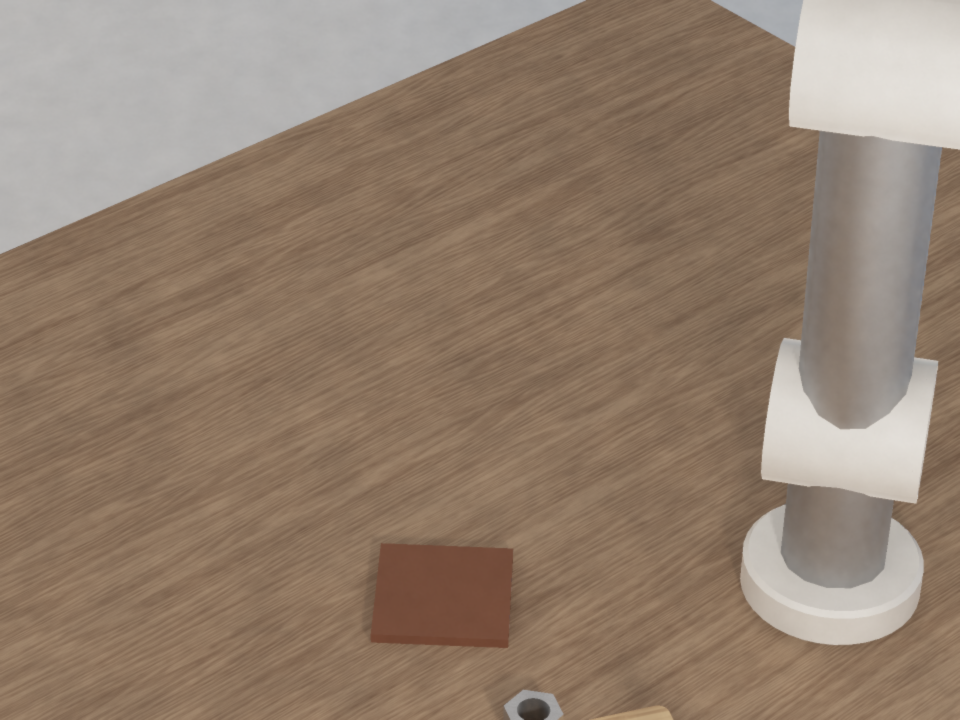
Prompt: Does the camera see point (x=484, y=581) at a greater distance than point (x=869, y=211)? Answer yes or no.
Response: Yes.

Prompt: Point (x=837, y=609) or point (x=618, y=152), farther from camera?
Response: Point (x=618, y=152).

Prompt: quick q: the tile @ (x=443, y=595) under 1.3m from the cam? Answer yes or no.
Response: No.

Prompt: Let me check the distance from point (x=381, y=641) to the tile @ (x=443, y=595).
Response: 0.06m.

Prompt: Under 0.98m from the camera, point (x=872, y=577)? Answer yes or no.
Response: No.

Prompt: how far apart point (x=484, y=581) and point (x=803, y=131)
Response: 0.74m.

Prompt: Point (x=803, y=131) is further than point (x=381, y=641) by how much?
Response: 0.58m.

